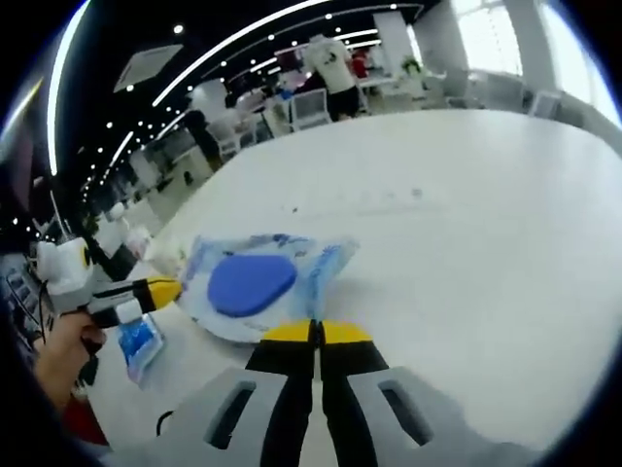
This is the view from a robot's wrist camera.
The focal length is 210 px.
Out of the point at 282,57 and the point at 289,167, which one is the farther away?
I think the point at 282,57.

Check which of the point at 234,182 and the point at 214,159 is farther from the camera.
The more distant is the point at 214,159.

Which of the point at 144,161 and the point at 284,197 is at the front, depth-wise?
The point at 284,197 sits closer.

